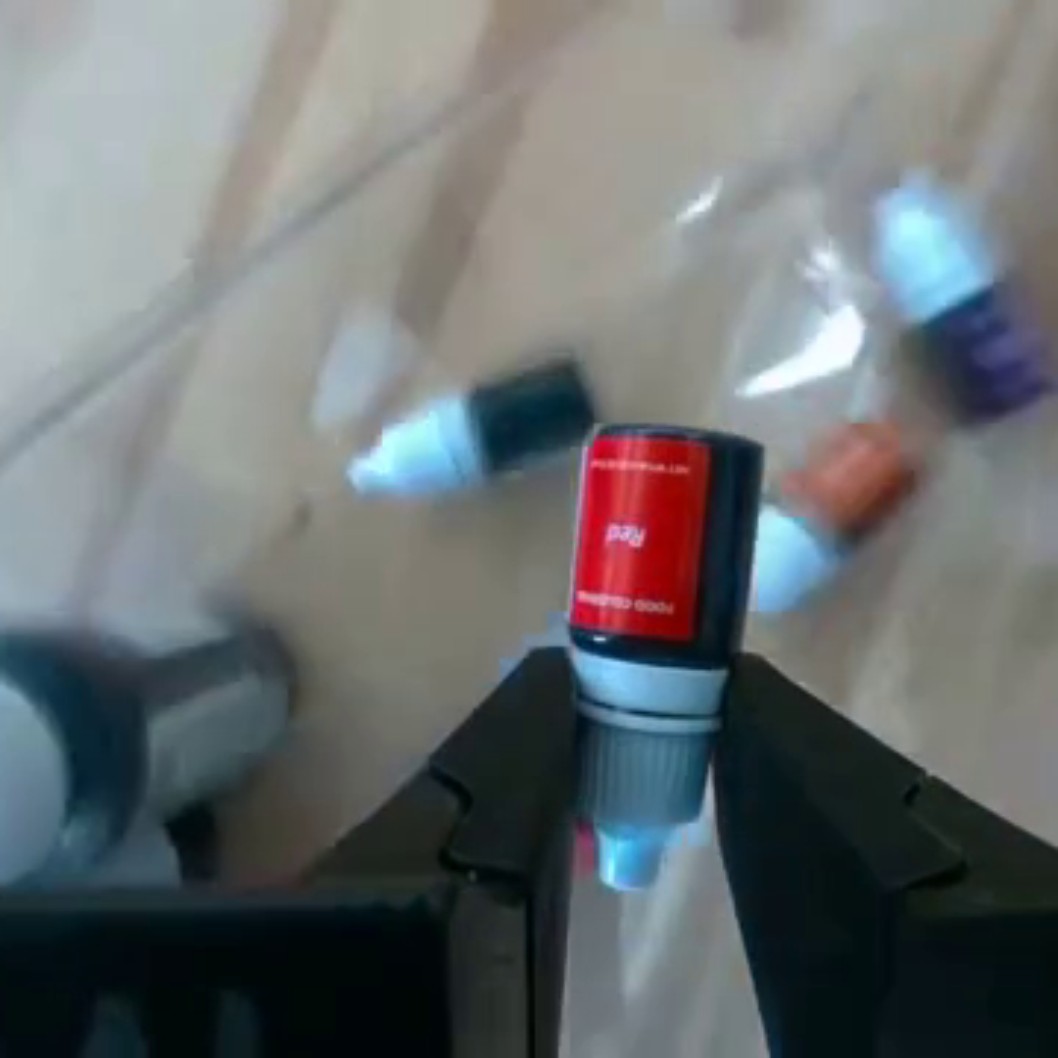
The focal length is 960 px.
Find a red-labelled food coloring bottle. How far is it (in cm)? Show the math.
Position in the image: (671, 480)
Edge pixels: (626, 889), (677, 428)
Apparent span = √((677 − 626)² + (889 − 428)²) = 464 px
Physical span ≈ 4.6 cm
Depth = focal length × physical span / apparent span = 960 × 4.6 / 464 = 9.5 cm
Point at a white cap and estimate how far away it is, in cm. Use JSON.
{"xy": [794, 556], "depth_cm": 17.6}
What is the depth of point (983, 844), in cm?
6.5
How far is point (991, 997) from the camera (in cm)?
5.0
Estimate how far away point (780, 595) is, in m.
0.18
